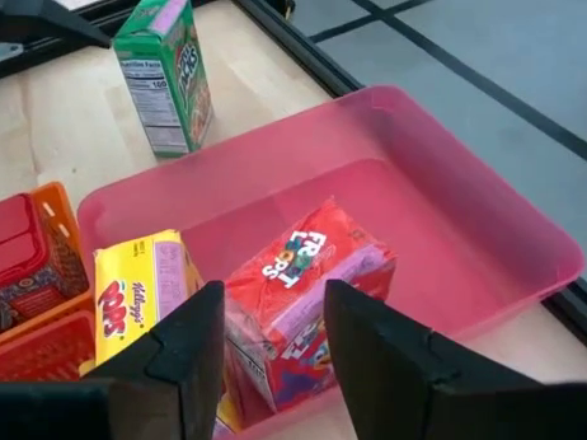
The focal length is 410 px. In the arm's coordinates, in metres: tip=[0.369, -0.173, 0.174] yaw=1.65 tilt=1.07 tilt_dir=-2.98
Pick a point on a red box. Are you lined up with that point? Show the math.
Red box: pixel (314, 300)
Going straight down, the gripper lands at: (291, 412)
Error right in the picture ≈ 0.014 m
Error up in the picture ≈ 0.023 m
Picture right, in the arm's axes = (cos(yaw), sin(yaw)) = (cos(1.65), sin(1.65)) = (-0.079, 0.997)
Picture up, in the arm's axes = (-sin(yaw), cos(yaw)) = (-0.997, -0.079)
Move = error right × picture right + error up × picture up = 0.014 × (-0.079, 0.997) + 0.023 × (-0.997, -0.079) = (-0.024, 0.012) m
New position = tip + move = (0.369, -0.173) + (-0.024, 0.012) = (0.345, -0.161) m
Length of the move = √((-0.024)² + 0.012²) = 0.027 m
Lined up (within 0.02 m)? 0.027 ≥ 0.02, so no
